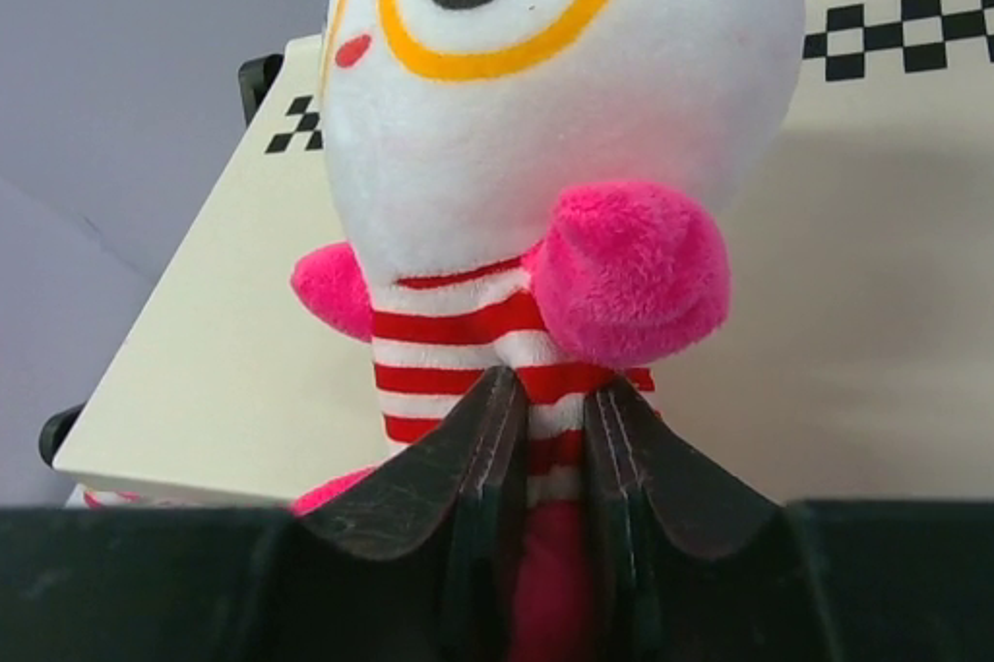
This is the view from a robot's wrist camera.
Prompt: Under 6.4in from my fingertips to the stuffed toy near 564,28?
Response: yes

